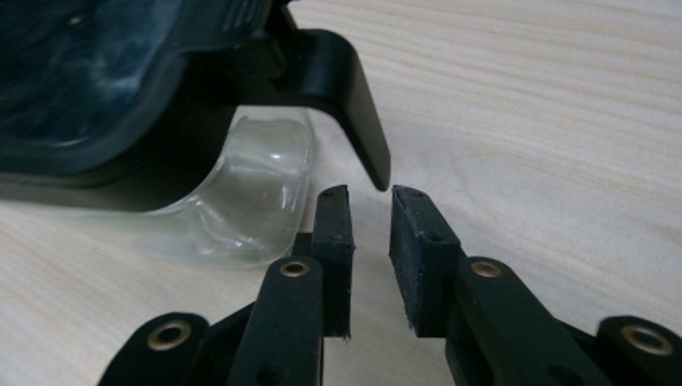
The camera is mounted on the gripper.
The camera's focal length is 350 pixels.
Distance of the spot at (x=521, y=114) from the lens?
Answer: About 14 cm
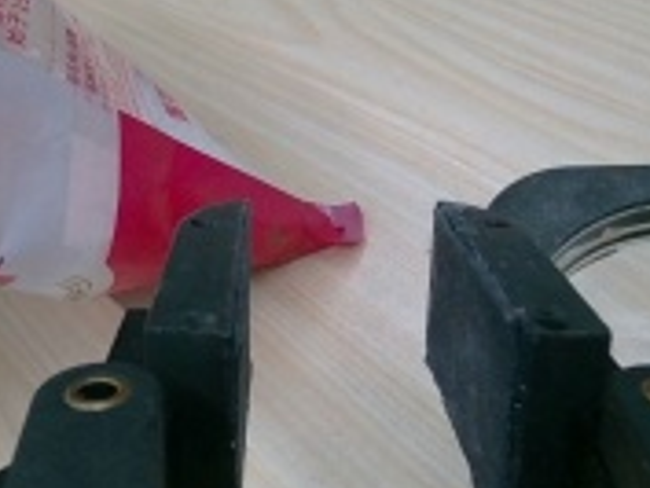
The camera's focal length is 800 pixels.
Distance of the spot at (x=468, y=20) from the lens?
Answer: About 31 cm
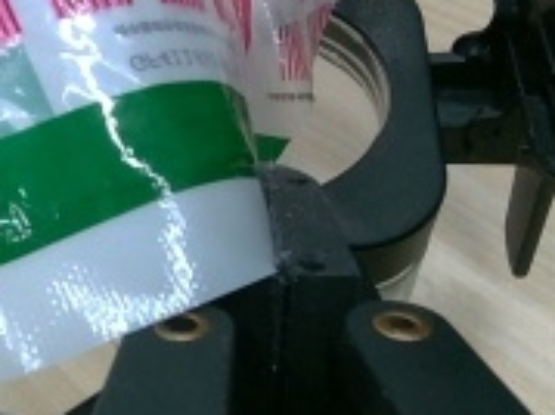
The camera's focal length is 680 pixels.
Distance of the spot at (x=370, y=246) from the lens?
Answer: About 10 cm
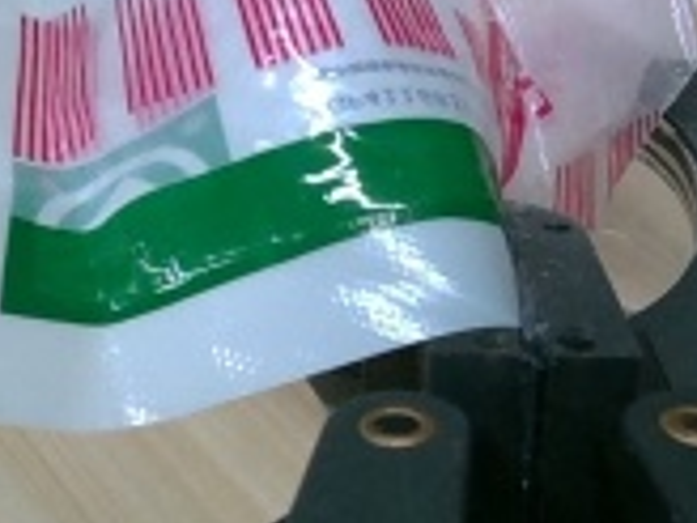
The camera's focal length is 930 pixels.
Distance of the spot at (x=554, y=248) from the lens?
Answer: About 10 cm
